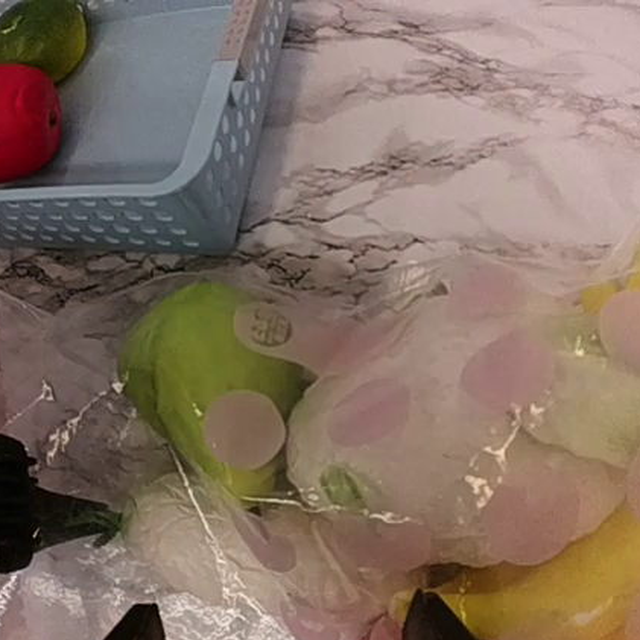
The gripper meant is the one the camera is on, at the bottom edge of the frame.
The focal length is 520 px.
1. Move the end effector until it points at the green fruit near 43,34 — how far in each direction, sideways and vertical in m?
0.155 m to the left / 0.158 m up
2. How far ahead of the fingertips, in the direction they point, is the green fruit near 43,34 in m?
0.286 m
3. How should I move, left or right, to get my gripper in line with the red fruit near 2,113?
Left
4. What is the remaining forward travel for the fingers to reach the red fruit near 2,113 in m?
0.219 m
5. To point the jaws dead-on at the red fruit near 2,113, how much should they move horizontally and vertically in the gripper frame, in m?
0.153 m to the left / 0.103 m up
